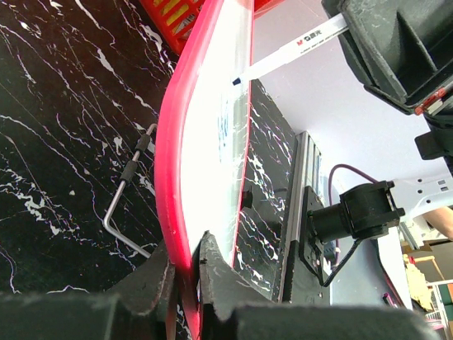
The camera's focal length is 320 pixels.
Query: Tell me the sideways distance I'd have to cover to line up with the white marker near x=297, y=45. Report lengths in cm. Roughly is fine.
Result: Roughly 6 cm to the right.
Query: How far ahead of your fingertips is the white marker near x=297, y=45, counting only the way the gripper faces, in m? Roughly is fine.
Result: About 0.11 m, forward only.
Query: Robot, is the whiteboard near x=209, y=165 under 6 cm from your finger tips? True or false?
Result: true
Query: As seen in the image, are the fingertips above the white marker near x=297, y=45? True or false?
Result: False.
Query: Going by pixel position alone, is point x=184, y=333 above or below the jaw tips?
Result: Point x=184, y=333 appears below the jaw tips in the shot.
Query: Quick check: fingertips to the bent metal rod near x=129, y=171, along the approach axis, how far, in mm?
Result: It's 149 mm.
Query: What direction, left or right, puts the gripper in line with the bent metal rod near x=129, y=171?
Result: Left, judging by the image.
